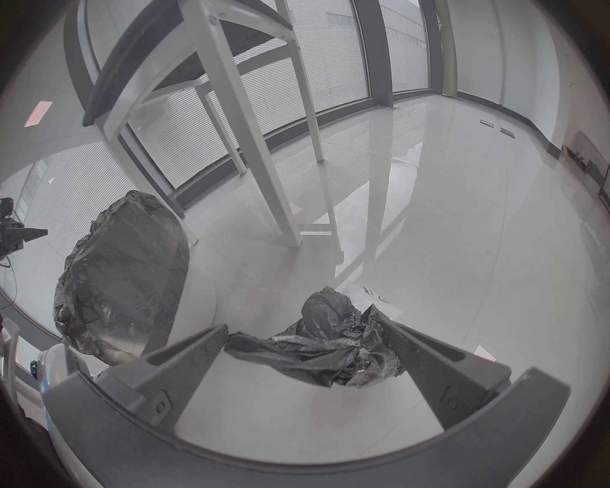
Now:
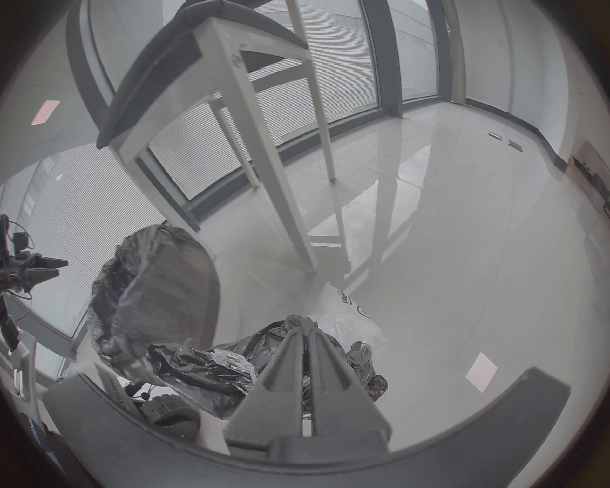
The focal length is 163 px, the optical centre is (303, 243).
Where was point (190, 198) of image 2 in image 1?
[176, 187]
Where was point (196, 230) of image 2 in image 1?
[181, 217]
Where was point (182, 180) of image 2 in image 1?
[169, 170]
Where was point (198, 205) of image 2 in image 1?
[183, 192]
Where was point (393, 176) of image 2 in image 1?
[385, 159]
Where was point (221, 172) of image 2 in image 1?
[208, 161]
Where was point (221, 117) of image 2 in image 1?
[207, 102]
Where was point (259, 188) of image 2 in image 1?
[246, 174]
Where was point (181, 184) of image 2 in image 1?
[168, 174]
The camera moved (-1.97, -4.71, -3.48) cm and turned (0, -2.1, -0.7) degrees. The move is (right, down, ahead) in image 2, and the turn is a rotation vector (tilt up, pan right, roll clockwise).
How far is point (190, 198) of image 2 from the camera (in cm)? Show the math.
In image 1: (176, 187)
Lens distortion: too large to triangulate
Estimated depth ≈ 64.1 cm
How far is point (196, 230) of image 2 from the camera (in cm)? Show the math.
In image 1: (181, 217)
Lens distortion: too large to triangulate
Estimated depth ≈ 61.2 cm
